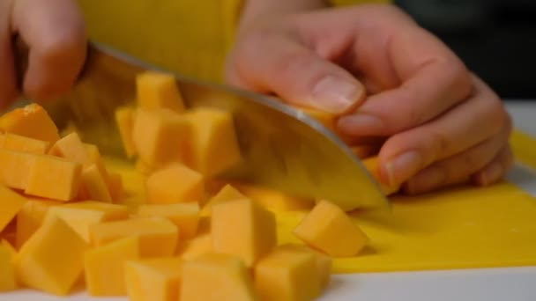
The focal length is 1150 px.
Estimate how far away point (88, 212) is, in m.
0.453
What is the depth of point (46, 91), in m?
0.549
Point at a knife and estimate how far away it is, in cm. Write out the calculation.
Location: (256, 128)
Endpoints: (18, 62), (378, 183)
Apparent size = √((378 − 18)² + (183 − 62)²) = 380 px
Physical size ≈ 17.2 cm
Depth = focal length × physical size / apparent size = 1150 × 17.2 / 380 = 52.1 cm
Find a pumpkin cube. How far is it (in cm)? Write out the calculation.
Location: (143, 229)
Endpoints: (89, 230), (178, 238)
Apparent size = √((178 − 89)² + (238 − 230)²) = 89 px
Physical size ≈ 3.4 cm
Depth = focal length × physical size / apparent size = 1150 × 3.4 / 89 = 43.9 cm
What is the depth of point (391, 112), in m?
0.530
